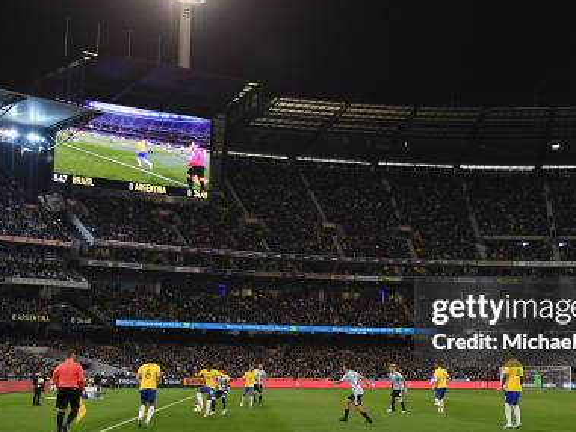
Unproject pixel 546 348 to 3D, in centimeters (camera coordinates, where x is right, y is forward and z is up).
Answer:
(2283, 7326, -1169)

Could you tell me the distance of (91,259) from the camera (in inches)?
3041

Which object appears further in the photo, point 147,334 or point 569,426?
point 147,334

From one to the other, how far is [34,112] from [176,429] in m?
51.1

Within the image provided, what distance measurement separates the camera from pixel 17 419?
28348 mm

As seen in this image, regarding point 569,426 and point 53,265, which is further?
point 53,265

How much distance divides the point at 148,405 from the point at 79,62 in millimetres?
50731

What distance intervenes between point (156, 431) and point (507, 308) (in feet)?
181

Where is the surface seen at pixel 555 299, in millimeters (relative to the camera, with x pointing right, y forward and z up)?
(23813, 73786, -7471)

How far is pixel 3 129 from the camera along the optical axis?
245 ft

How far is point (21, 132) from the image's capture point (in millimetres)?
75070

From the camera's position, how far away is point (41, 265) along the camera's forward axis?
72844 mm

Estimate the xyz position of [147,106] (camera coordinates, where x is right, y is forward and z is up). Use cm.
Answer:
(-1250, 7578, 977)

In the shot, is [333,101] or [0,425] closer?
[0,425]

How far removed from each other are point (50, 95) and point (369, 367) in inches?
1495

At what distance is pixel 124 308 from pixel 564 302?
3930 centimetres

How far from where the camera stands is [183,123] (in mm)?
75165

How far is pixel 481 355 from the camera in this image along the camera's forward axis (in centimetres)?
7318

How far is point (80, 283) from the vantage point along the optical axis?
243 ft

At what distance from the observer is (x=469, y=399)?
4808 centimetres

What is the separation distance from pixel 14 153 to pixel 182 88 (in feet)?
57.9
